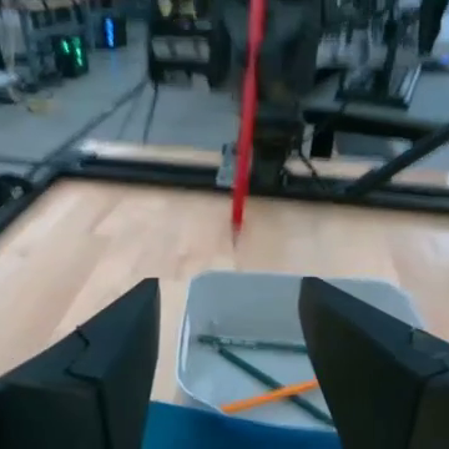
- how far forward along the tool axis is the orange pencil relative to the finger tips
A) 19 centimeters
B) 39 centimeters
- A
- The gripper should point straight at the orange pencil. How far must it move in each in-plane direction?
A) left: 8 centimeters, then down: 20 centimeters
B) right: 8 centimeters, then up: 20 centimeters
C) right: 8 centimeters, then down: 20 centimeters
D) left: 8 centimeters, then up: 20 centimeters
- C
